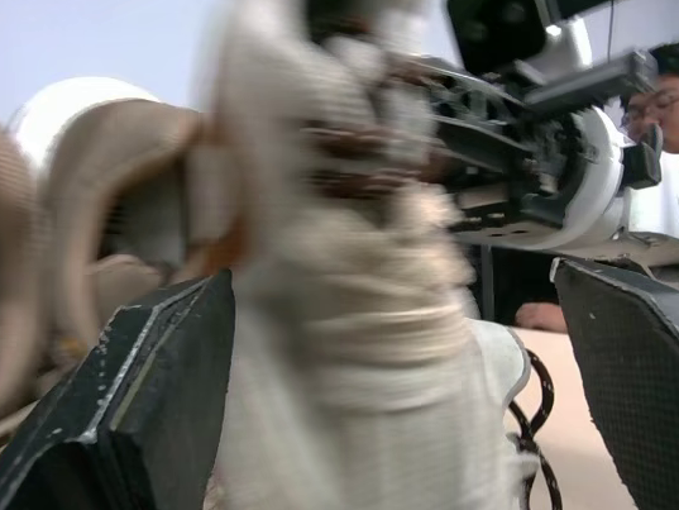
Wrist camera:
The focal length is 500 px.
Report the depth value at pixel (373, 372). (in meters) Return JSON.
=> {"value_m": 0.100}
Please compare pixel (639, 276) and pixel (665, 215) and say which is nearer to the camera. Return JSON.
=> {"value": "pixel (639, 276)"}
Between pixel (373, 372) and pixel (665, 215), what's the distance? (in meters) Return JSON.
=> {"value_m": 0.192}
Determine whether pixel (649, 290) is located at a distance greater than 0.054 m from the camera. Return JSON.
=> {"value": true}
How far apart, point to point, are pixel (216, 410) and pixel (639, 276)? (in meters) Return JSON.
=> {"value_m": 0.076}
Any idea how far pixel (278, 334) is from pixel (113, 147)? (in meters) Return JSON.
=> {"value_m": 0.124}
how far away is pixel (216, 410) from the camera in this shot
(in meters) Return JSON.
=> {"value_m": 0.089}
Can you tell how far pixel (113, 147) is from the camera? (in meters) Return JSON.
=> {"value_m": 0.188}
